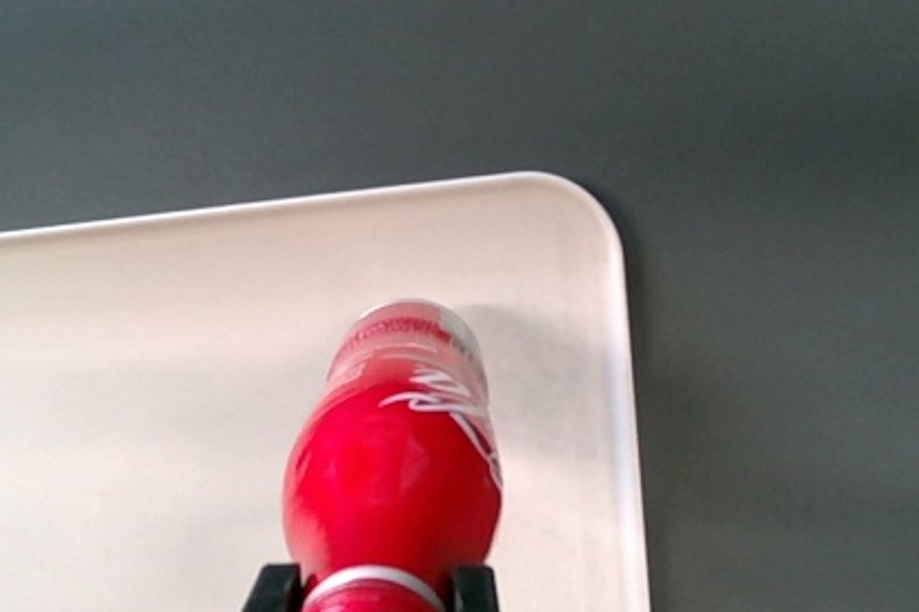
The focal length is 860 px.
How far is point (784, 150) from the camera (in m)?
0.30
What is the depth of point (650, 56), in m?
0.30
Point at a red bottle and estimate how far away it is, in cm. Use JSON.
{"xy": [392, 472], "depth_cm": 15.4}
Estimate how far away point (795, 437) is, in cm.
30.5
